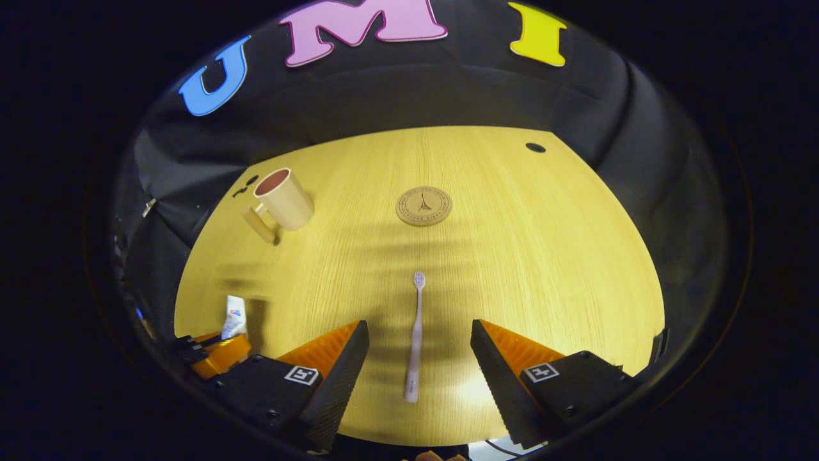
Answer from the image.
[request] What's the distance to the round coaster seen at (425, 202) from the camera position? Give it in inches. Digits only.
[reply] 13.4
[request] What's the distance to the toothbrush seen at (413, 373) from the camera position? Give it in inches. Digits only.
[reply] 7.0
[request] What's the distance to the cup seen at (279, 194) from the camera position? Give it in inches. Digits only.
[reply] 11.1
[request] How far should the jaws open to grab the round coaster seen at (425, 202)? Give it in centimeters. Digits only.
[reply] 9.3
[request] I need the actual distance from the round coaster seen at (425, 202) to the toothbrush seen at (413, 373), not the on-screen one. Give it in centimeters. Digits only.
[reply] 28.6
